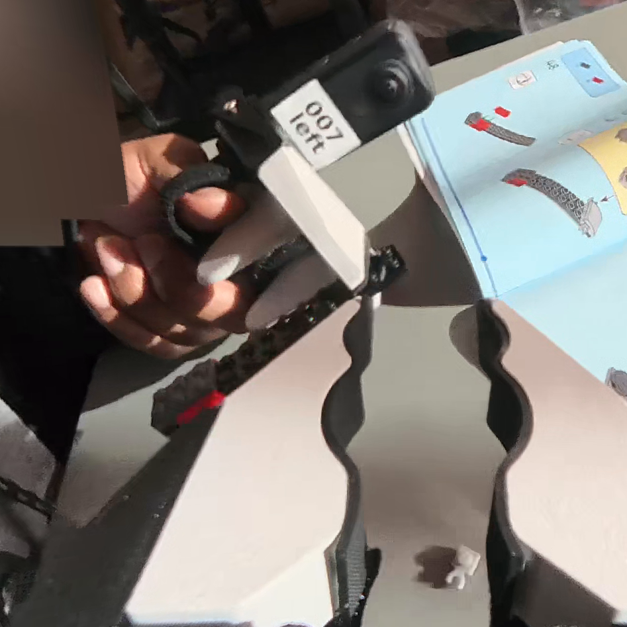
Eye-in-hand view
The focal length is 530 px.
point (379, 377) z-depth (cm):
25.0
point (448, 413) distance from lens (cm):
22.2
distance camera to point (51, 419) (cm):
33.5
